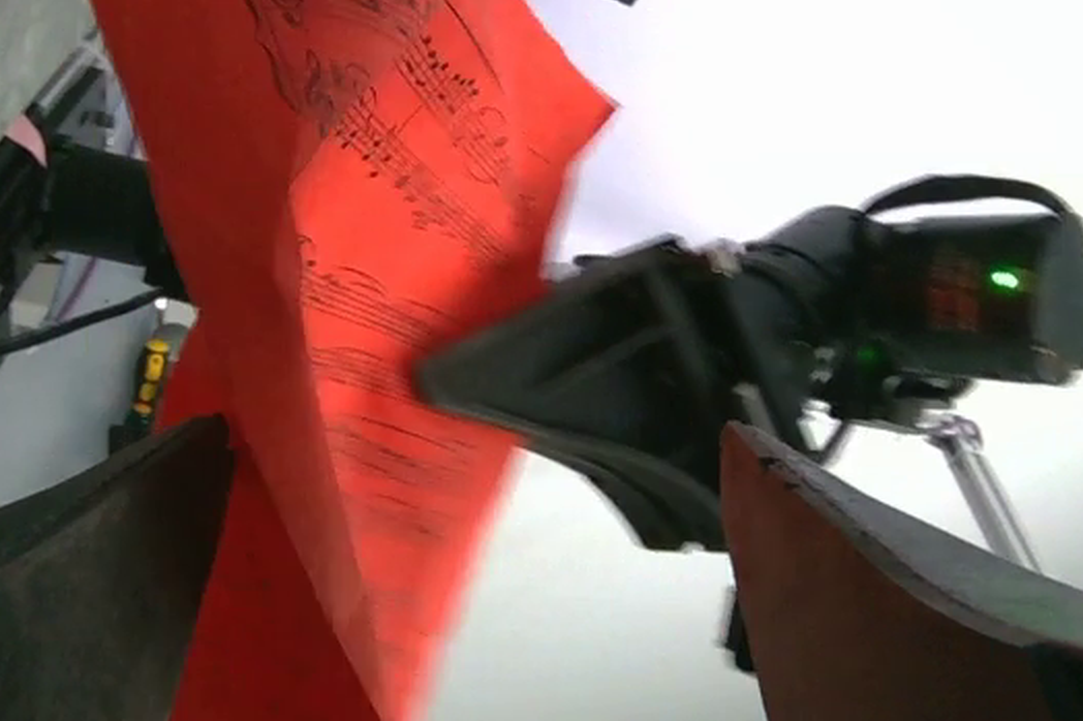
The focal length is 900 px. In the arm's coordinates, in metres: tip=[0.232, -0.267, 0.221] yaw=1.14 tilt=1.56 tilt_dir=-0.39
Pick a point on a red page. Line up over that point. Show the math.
Red page: at (325, 234)
Where the gripper would land: (284, 408)
Error right in the picture: about -0.039 m (measured parallel to the ground, though from here the point appears right of the landing spot)
Error up in the picture: about -0.084 m (measured parallel to the ground, though from here the point appears above the landing spot)
Picture right, in the arm's axes = (cos(yaw), sin(yaw)) = (cos(1.14), sin(1.14)) = (0.418, 0.909)
Picture up, in the arm's axes = (-sin(yaw), cos(yaw)) = (-0.909, 0.418)
Move = error right * picture right + error up * picture up = -0.039 * (0.418, 0.909) + (-0.084) * (-0.909, 0.418) = (0.060, -0.071) m
Goal = tip + move = (0.232, -0.267) + (0.060, -0.071) = (0.292, -0.338) m
Length of the move = sqrt(0.060^2 + (-0.071)^2) = 0.093 m
Lined up already (within 0.02 m)? 0.093 >= 0.02, so no
